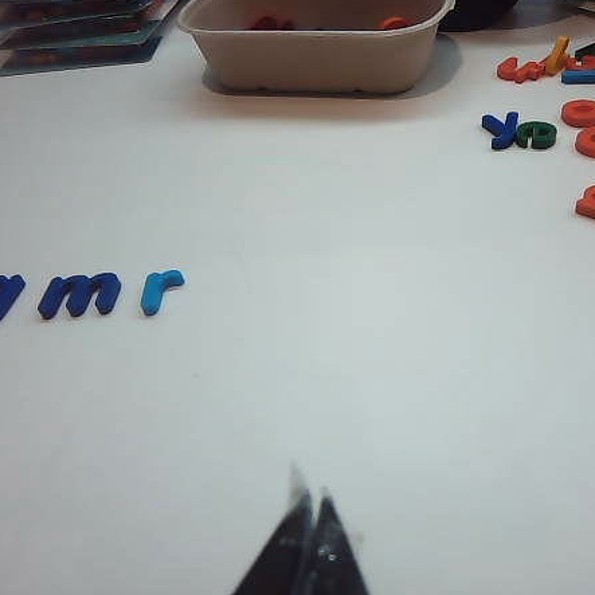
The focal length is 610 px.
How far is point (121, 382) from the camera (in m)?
0.252
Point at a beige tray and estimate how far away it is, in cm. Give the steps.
Location: (337, 51)
Endpoints: (190, 32), (435, 32)
Span in the image = 435 - 190 = 245 px
True span ≈ 16.0 cm
Distance from the camera = focal length * true span / span in the image = 610 * 16.0 / 245 = 39.8 cm
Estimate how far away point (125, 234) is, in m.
0.327
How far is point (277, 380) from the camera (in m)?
0.246
